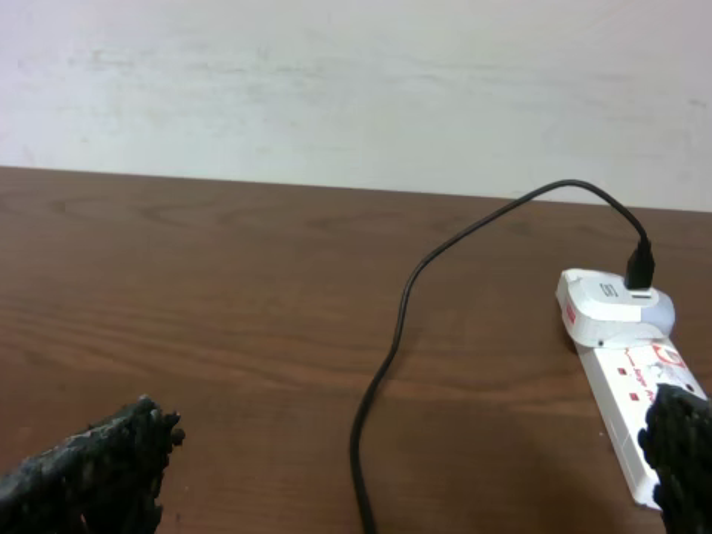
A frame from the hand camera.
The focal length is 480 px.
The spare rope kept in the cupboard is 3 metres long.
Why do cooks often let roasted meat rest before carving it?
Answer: Resting helps the meat hold on to its juices when it is cut.
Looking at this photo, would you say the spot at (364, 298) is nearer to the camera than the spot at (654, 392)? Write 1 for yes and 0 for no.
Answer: 0
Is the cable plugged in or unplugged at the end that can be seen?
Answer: The visible end is plugged in.
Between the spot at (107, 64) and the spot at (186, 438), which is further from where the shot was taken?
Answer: the spot at (107, 64)
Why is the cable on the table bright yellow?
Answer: It isn't yellow; it's black.
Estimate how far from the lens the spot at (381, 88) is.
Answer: 55.5 centimetres
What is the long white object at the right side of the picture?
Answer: It looks like a power strip with a white adapter attached at its far end.
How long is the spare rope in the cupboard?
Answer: The spare rope is 3 metres long.
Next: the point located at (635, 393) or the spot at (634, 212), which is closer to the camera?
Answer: the point located at (635, 393)
